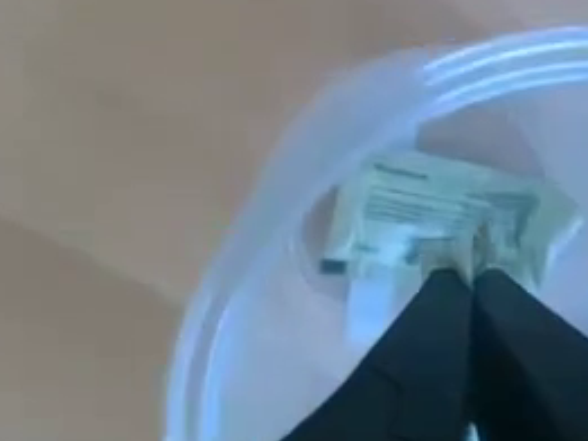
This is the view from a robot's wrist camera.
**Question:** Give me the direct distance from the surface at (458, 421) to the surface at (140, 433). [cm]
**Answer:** 14.6 cm

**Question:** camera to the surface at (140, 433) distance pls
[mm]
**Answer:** 193 mm

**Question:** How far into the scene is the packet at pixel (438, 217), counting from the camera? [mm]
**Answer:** 169 mm

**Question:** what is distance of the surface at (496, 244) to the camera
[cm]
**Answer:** 17.2 cm

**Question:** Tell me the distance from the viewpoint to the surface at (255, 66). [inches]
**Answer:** 6.4 in

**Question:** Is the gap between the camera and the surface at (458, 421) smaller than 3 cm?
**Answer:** no

